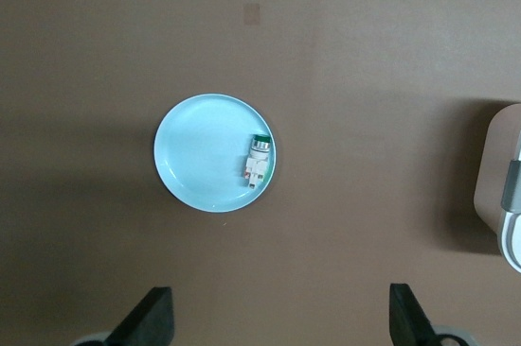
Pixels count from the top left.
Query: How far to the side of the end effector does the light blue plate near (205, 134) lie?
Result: 14.7 cm left
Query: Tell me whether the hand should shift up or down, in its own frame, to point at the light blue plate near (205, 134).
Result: up
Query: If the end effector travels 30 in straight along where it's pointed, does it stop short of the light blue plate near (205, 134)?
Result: no
